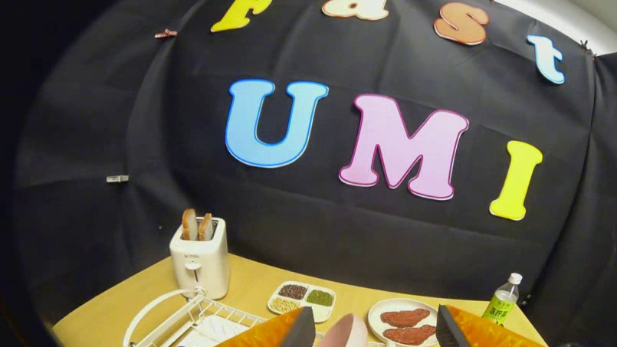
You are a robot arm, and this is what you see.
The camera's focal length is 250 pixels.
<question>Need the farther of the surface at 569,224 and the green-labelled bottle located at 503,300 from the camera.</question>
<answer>surface at 569,224</answer>
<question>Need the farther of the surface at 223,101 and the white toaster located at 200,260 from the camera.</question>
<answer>surface at 223,101</answer>
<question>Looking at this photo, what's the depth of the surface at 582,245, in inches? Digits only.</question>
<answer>18.4</answer>
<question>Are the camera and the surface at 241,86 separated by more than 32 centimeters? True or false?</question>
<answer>true</answer>
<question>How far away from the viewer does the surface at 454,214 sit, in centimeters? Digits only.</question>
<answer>66.2</answer>
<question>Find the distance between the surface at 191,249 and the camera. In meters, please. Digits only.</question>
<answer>0.472</answer>
